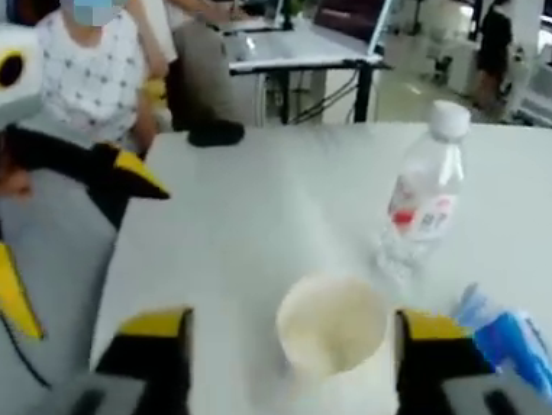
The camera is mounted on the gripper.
Can you estimate how far the bottle at (417, 198) is from point (403, 70) (centimetres)?
501.0
Please give distance of point (355, 157) from the seated person at (87, 67). Answer in centimetres.
62.7
Which of point (287, 187) or the bottle at (417, 198) is the shorter distance from the camera?
bottle at (417, 198)
what is distance between point (61, 137) and point (506, 157)
Answer in centimetres.
73.1
Is point (355, 157) less than 20 cm out from the lens?
No.
Could you estimate how far point (506, 157) is from the camera (centimetres)?
50.7
Answer this for the image: point (519, 296) closer to the camera than the seated person at (87, 67)?
Yes.
